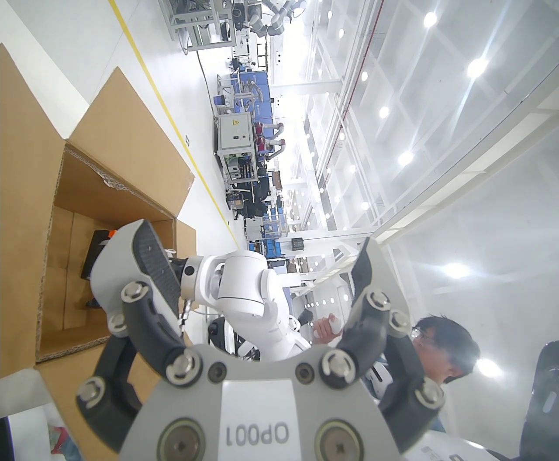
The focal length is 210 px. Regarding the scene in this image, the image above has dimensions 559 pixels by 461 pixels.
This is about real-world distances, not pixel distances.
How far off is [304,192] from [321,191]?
61.6 centimetres

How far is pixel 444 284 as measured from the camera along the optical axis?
346.0cm

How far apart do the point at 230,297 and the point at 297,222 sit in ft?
24.429

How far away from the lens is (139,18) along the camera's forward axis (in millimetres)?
1670

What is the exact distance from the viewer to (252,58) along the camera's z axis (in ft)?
20.156

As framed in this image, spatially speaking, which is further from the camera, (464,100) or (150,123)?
(464,100)

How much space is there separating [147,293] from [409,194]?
497.8 centimetres

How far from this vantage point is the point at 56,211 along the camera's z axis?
13.81 inches

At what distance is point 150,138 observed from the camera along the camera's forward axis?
14.08 inches

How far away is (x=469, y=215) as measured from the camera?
2.969 metres

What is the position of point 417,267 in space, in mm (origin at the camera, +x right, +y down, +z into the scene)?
(3067, 780, 4118)

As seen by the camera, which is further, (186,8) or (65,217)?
(186,8)

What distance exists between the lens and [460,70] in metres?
2.731

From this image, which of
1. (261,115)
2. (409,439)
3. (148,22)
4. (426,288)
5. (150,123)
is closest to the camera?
(409,439)

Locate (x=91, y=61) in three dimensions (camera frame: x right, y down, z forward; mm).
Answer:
(-1053, -1009, 1134)

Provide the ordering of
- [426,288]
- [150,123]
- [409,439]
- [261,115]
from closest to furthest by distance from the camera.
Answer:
[409,439]
[150,123]
[426,288]
[261,115]

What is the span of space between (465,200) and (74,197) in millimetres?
4325

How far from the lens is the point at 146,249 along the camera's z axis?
10.3 centimetres

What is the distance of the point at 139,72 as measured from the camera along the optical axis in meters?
1.722

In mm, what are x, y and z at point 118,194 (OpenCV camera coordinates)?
(-248, -59, 342)

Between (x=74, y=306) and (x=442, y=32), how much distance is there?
522.1 centimetres

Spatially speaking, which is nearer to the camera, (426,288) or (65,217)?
(65,217)

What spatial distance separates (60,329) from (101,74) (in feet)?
5.308
